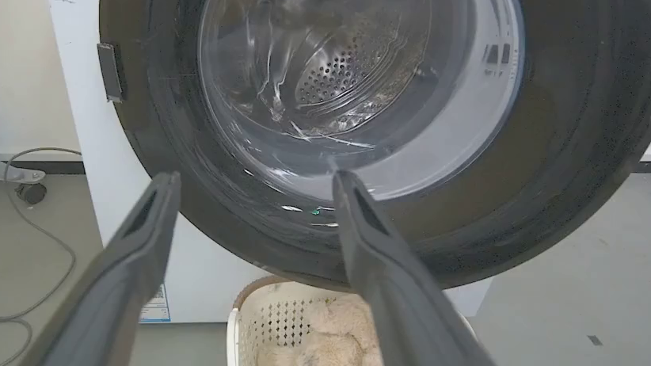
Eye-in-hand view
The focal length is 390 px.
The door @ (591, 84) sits 36.2 cm from the camera.
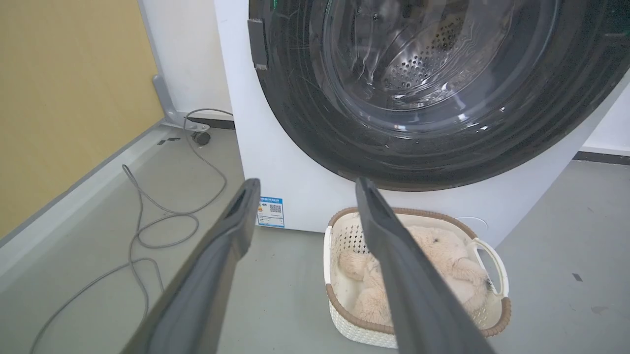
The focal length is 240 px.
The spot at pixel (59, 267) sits 55.0 cm from the camera.
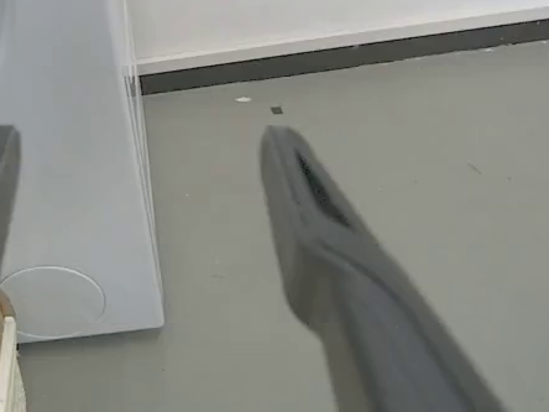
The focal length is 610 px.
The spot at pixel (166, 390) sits 63.9 cm from the camera.
